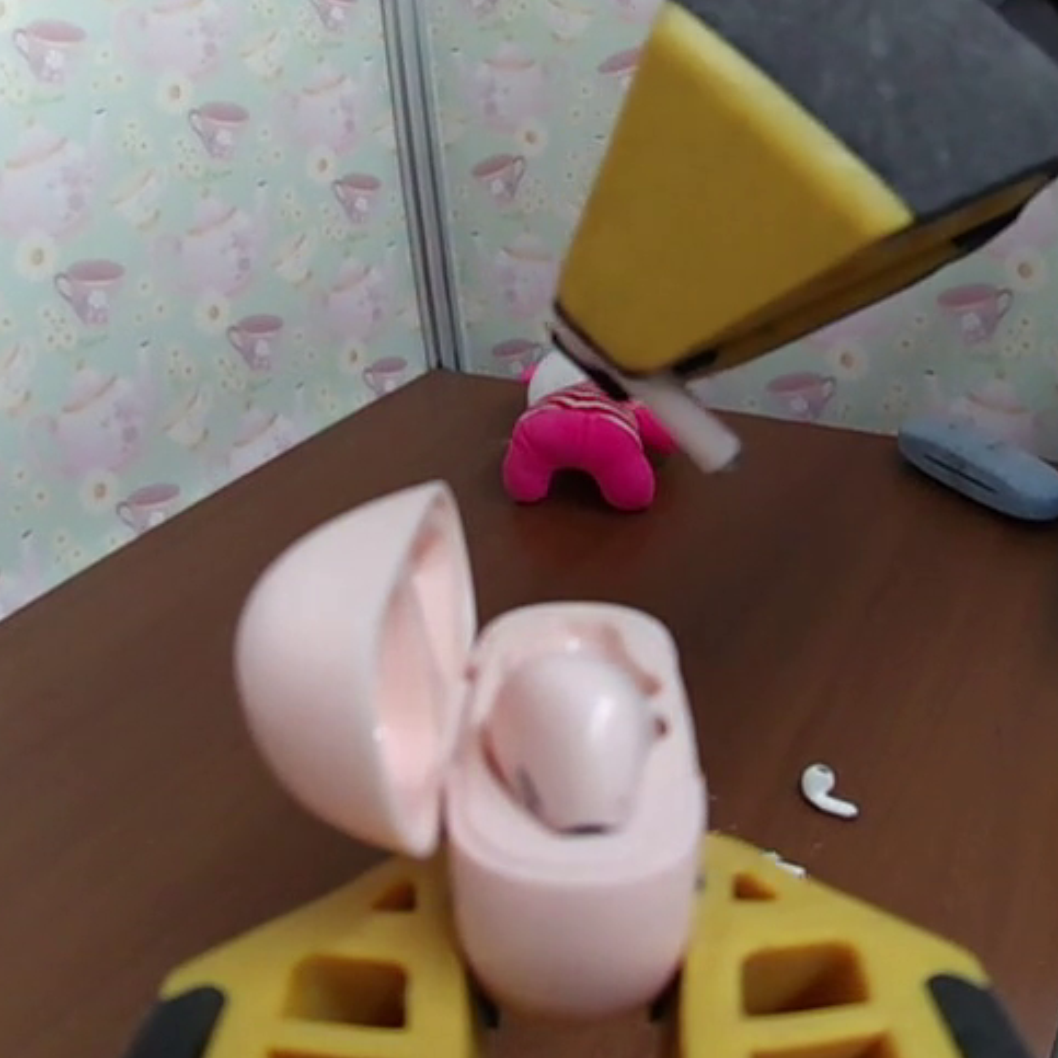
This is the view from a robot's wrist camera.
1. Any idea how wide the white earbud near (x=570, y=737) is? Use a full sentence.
The white earbud near (x=570, y=737) has a width of 1.3 centimetres.
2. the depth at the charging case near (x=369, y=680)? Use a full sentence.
In camera coordinates, the charging case near (x=369, y=680) has a depth of 6.2 centimetres.
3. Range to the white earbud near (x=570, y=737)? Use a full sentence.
Seen from the camera, the white earbud near (x=570, y=737) lies at a depth of 6.4 centimetres.
